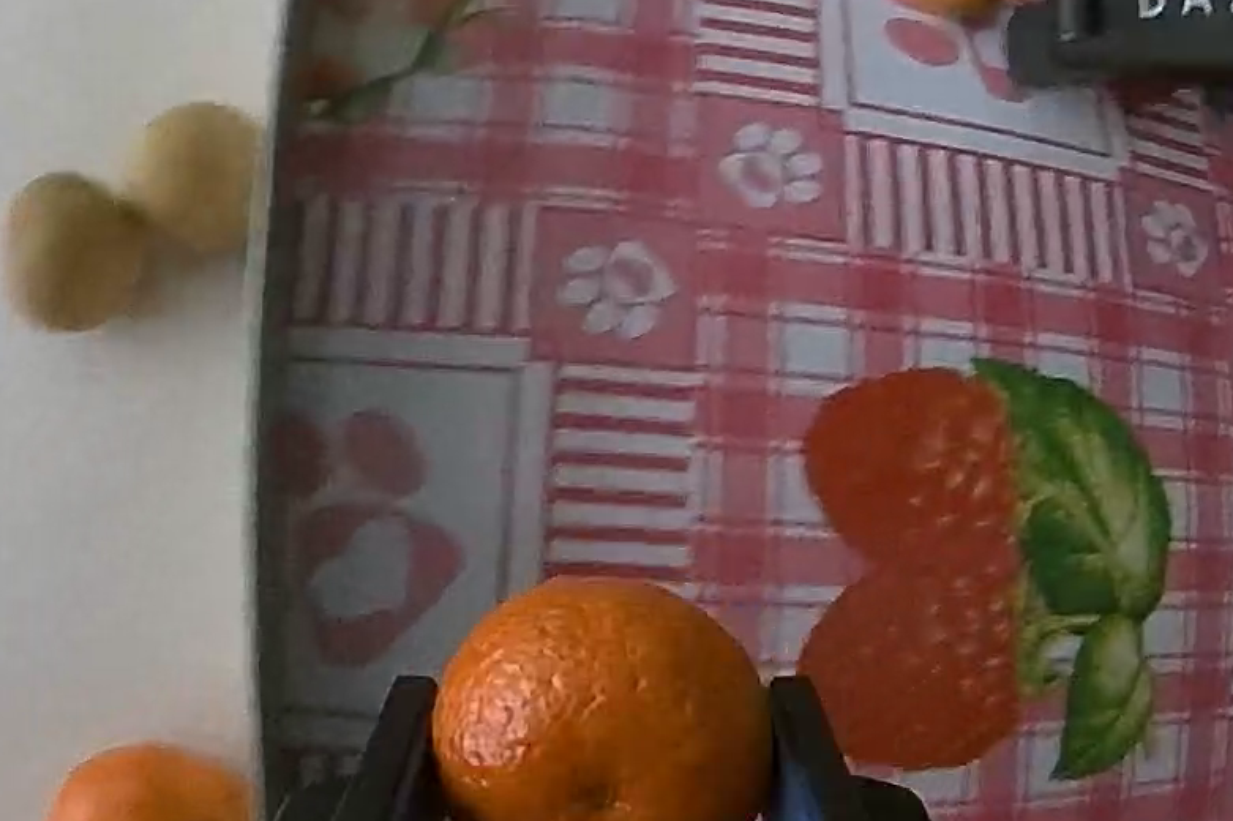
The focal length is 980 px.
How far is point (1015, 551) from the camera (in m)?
0.182
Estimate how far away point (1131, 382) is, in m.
0.191
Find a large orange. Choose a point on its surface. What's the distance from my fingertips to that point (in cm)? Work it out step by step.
Where the fingertips would meet: at (602, 705), depth: about 13.1 cm
Large orange: at (597, 716), depth: about 9.7 cm
Ahead = object depth - fingertip depth = 9.7 - 13.1 = -3.4 cm
Right of the fingertips: about 0.0 cm
Down from the fingertips: about -0.8 cm
Distance = sqrt(ahead^2 + right^2 + down^2) = sqrt((-3.4)^2 + 0.0^2 + (-0.8)^2) = 3.5 cm
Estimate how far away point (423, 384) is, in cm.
17.3
